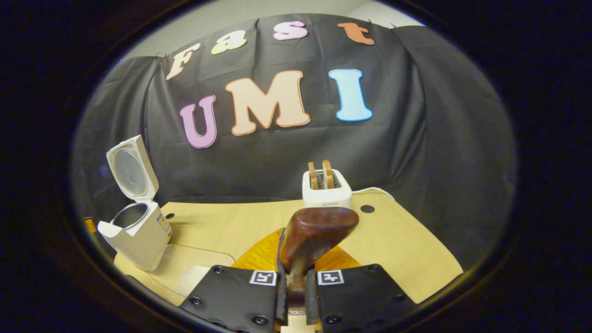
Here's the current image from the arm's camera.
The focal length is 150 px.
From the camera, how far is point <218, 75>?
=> 52.7 cm
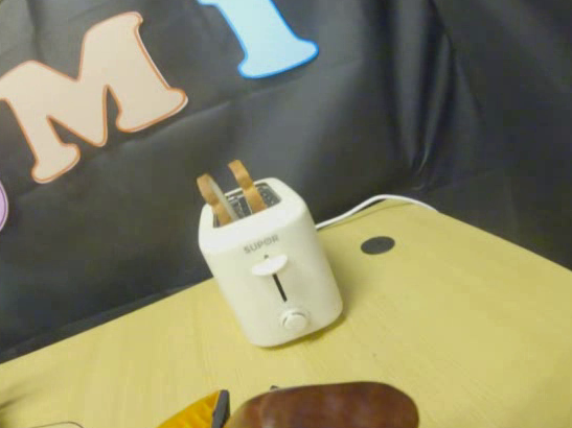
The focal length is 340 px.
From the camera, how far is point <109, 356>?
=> 43.4 cm
